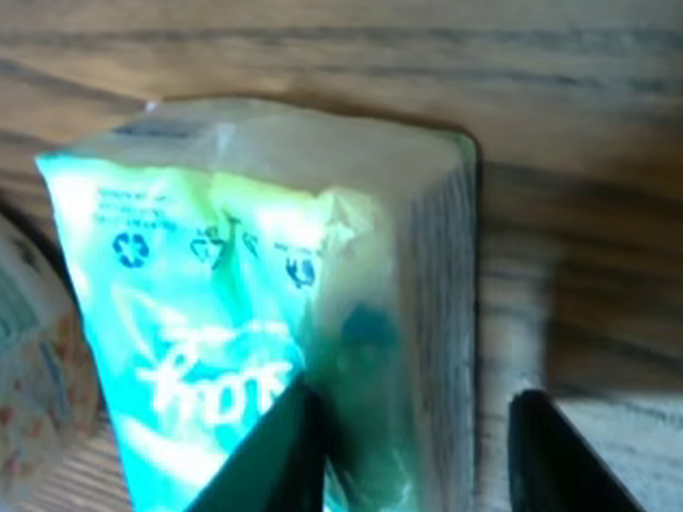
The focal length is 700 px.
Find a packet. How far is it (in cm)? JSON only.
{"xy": [266, 221], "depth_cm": 8.3}
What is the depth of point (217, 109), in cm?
10.3
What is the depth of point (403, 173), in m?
0.084
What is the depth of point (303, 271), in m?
0.083
